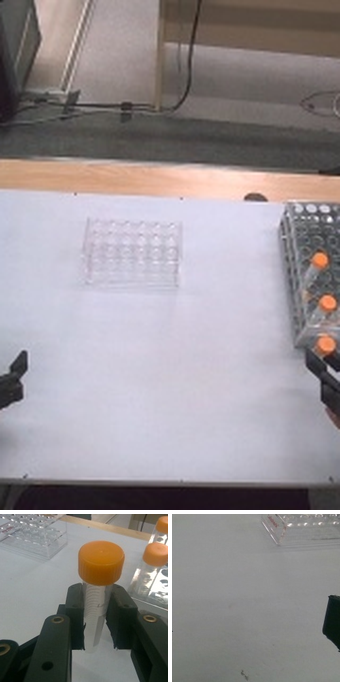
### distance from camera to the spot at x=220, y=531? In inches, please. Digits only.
10.5

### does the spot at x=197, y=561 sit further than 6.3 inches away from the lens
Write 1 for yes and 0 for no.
1

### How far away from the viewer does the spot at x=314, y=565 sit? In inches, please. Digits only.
9.6

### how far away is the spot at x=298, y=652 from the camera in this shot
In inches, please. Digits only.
6.1

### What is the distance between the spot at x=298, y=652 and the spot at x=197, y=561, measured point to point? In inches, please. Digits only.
6.0

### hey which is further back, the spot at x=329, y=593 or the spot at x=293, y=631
spot at x=329, y=593

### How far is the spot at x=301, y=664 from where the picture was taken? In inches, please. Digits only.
5.8

